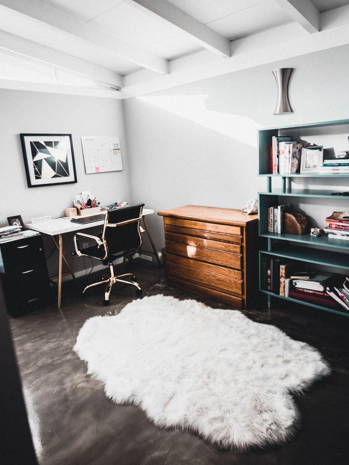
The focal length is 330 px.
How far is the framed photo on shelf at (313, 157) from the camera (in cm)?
271.5
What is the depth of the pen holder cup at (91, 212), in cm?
406.2
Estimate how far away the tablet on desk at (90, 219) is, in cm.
369.9
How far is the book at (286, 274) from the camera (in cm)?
301.6
